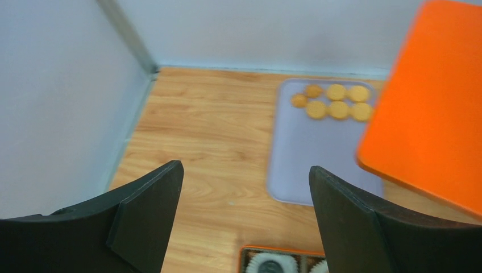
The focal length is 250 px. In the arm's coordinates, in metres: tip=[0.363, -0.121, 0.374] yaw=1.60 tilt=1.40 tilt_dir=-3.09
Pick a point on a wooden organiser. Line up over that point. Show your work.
Wooden organiser: pixel (307, 258)
Where the gripper would land: (266, 244)
Offset right in the picture ~ 0.068 m
Offset up in the picture ~ -0.025 m
Picture right, in the arm's axes = (cos(yaw), sin(yaw)) = (cos(1.60), sin(1.60)) = (-0.029, 1.000)
Picture up, in the arm's axes = (-sin(yaw), cos(yaw)) = (-1.000, -0.029)
Move = offset right * picture right + offset up * picture up = 0.068 * (-0.029, 1.000) + (-0.025) * (-1.000, -0.029) = (0.023, 0.069) m
Goal = tip + move = (0.363, -0.121) + (0.023, 0.069) = (0.386, -0.052) m
Distance to move = sqrt(0.023**2 + 0.069**2) = 0.073 m
Lined up to begin with (within 0.02 m)? 0.073 >= 0.02, so no
